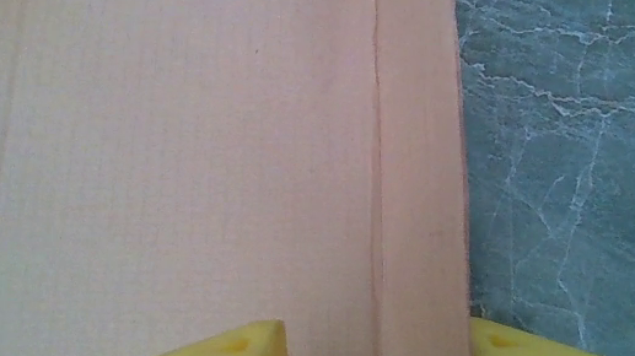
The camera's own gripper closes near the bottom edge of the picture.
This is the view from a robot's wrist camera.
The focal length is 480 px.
### What is the remaining forward travel for the fingers to reach the paper box at (218, 129), in cm? Reply in plain English.
About 4.5 cm, forward only.

### Using the camera on my hand, how far up or down is the paper box at (218, 129) from where I point, in cm? Reply in plain English.
Roughly 2.6 cm up.

### How far do the fingertips need to slide left or right to match up with the paper box at (218, 129), in cm? Reply in plain English.
It comes to 3.8 cm left.

